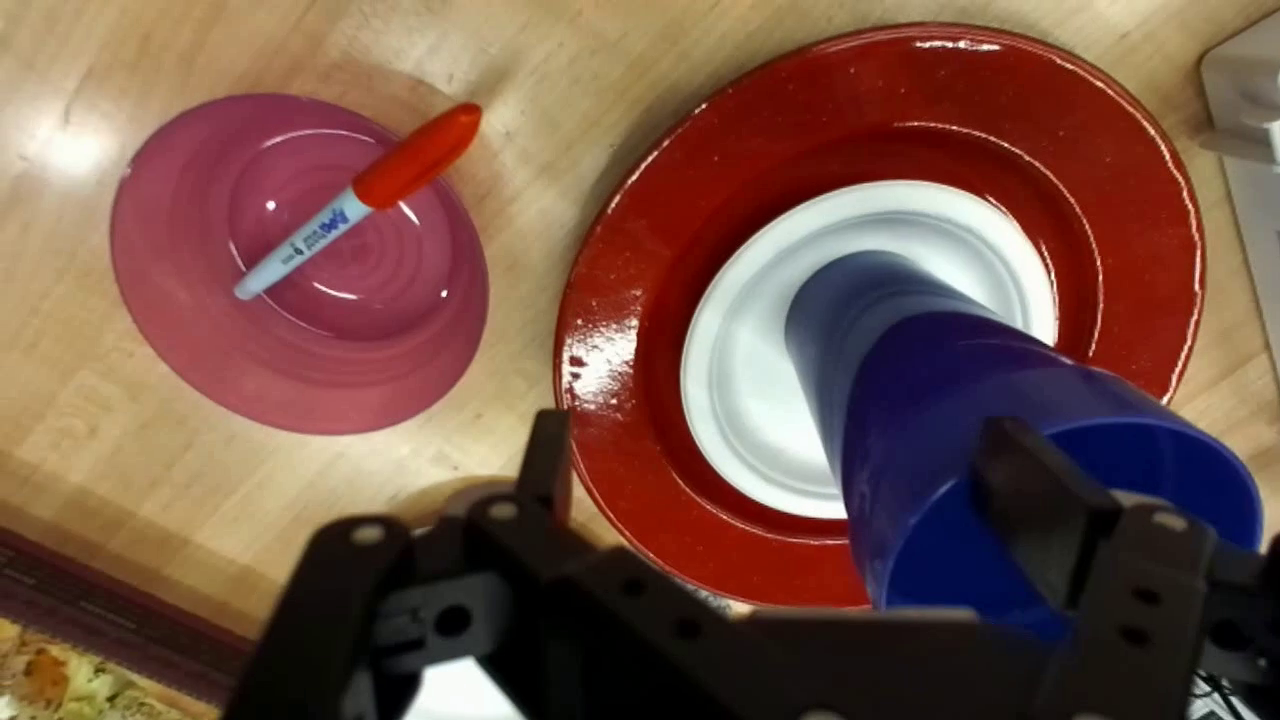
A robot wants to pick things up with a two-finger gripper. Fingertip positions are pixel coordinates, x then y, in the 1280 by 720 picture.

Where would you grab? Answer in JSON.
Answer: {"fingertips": [[274, 195], [362, 260]]}

